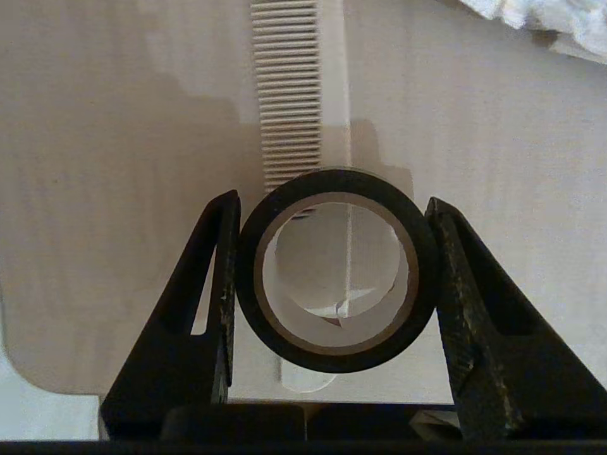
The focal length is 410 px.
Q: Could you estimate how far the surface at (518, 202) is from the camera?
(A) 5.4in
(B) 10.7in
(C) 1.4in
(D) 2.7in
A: (A) 5.4in
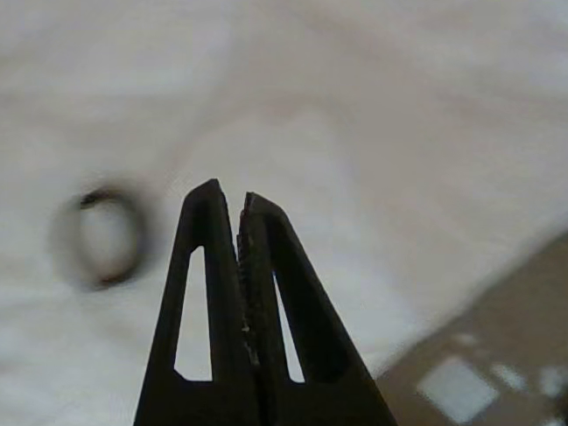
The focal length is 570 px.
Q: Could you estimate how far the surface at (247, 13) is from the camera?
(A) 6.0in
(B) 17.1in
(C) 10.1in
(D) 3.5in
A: (C) 10.1in
